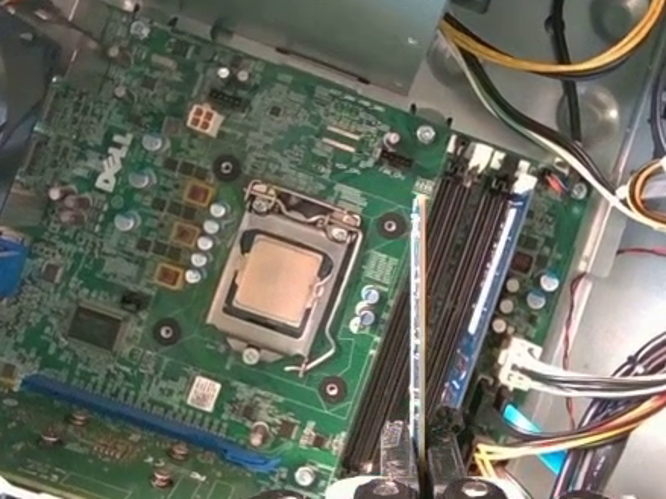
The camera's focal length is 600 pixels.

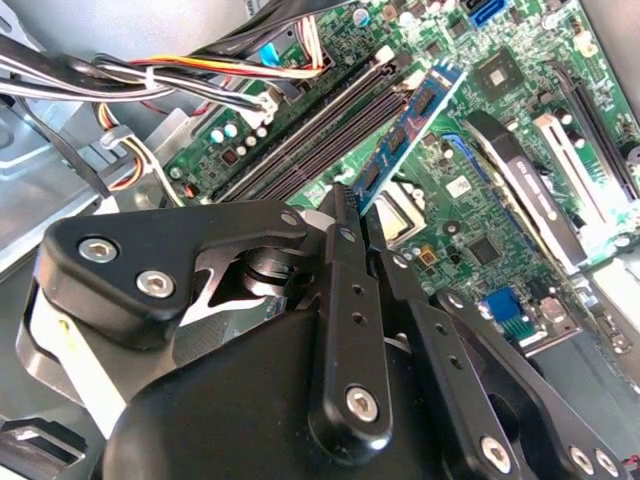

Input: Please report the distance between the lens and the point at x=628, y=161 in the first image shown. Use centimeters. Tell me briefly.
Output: About 26.6 cm from the camera.
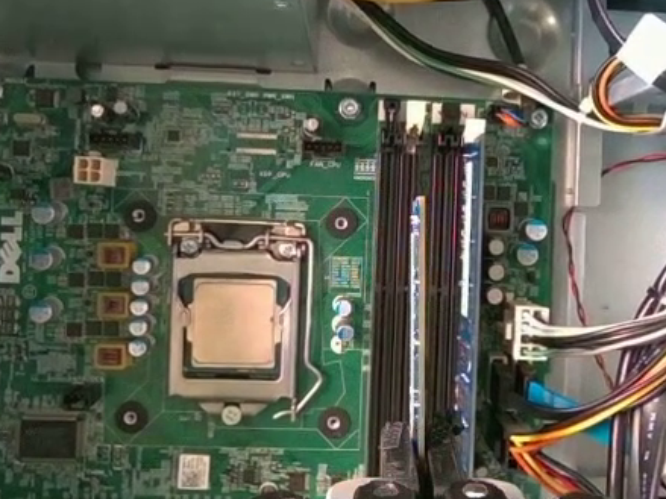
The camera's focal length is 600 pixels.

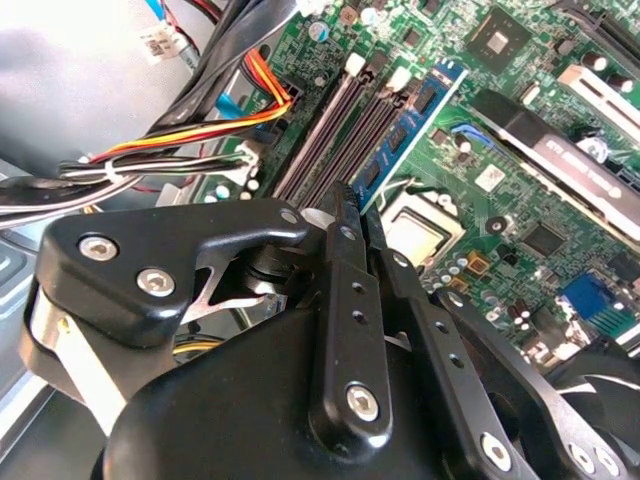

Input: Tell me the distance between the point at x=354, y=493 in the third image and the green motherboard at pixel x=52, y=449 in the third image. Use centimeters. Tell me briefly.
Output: Just about 16.8 cm.
